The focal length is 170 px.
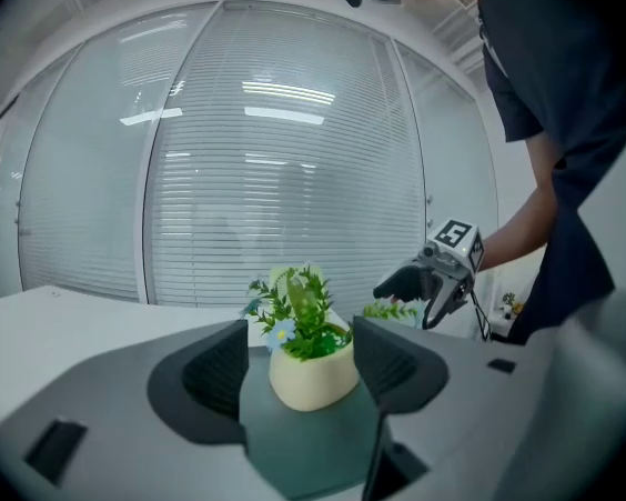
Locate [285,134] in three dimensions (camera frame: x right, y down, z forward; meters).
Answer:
(-0.086, -0.382, 0.475)

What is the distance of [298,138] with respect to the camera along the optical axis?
1.595 feet

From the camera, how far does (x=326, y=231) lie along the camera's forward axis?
54.8 cm

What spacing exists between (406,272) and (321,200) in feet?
1.17

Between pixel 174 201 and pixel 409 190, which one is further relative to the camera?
pixel 409 190

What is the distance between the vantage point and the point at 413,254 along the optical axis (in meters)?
0.65

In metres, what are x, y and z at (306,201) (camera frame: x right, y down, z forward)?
(-0.019, -0.158, 0.523)

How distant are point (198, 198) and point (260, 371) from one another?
495mm

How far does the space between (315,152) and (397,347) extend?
579 millimetres

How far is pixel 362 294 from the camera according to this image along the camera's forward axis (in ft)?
1.97

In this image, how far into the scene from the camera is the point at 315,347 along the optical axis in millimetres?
197

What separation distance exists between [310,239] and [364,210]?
222 mm

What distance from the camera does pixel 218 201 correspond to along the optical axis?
454 mm

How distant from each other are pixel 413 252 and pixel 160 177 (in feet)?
3.20

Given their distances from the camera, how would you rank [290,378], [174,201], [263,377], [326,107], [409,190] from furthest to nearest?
[409,190] > [326,107] > [174,201] > [263,377] > [290,378]

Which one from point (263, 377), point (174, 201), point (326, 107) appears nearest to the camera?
point (263, 377)

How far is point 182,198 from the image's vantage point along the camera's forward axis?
0.42 meters

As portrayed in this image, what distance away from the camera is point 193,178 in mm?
419

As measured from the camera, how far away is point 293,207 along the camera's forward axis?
51.6cm

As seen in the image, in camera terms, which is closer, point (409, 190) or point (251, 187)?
point (251, 187)

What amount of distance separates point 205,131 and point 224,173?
0.17m

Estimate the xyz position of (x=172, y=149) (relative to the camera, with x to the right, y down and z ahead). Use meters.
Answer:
(-0.448, -0.323, 0.377)

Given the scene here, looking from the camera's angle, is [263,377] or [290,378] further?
[263,377]
